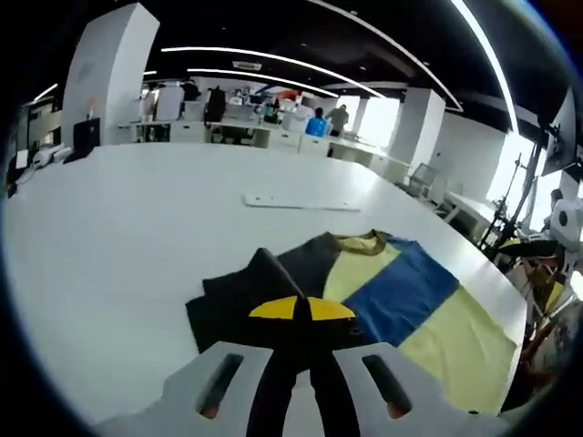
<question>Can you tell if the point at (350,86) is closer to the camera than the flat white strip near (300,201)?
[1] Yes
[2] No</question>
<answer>2</answer>
